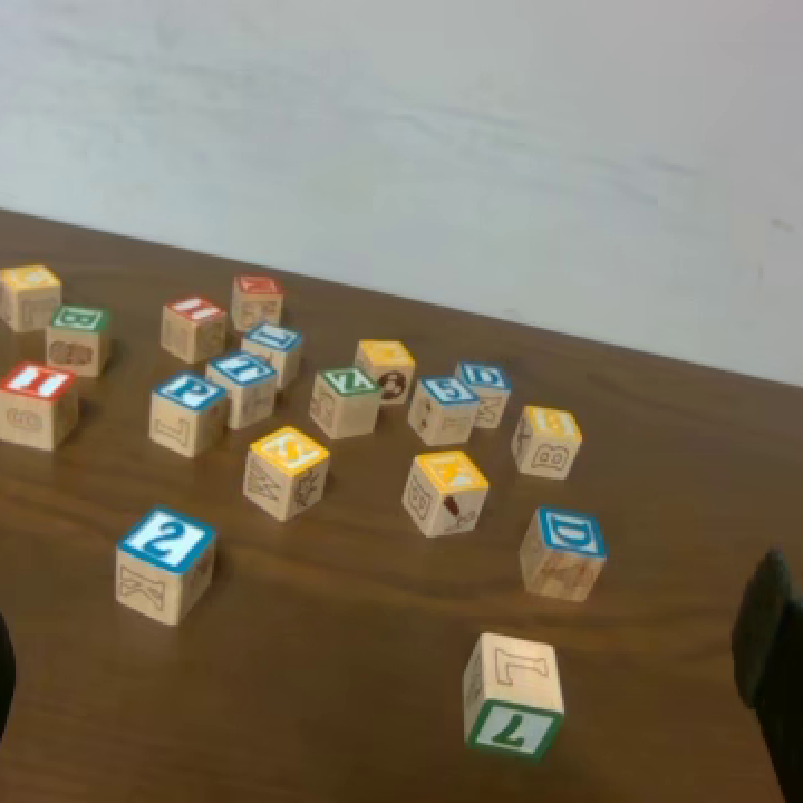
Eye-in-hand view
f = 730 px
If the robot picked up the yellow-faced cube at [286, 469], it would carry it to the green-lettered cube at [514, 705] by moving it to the right in the frame.
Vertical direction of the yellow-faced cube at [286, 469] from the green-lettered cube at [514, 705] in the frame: up
